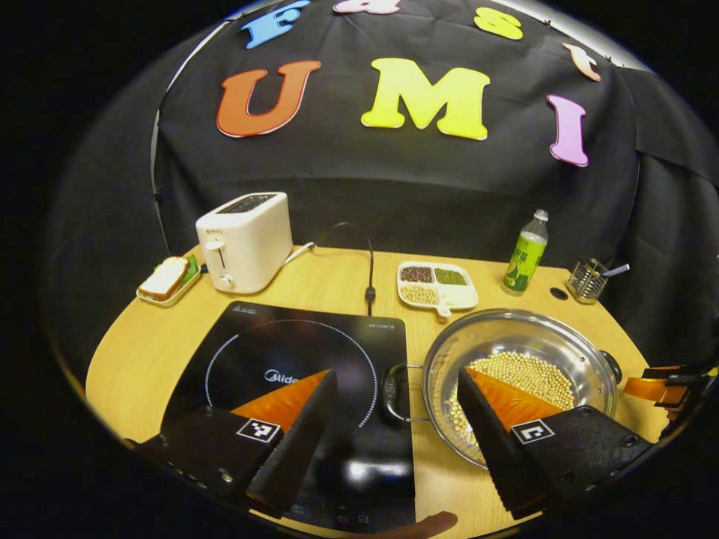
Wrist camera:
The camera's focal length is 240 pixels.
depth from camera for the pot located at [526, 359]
About 241 mm.

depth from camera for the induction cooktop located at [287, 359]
About 245 mm.

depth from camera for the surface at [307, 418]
About 87 mm.

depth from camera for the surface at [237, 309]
About 316 mm.

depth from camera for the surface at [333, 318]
About 316 mm.

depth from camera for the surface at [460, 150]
About 502 mm.

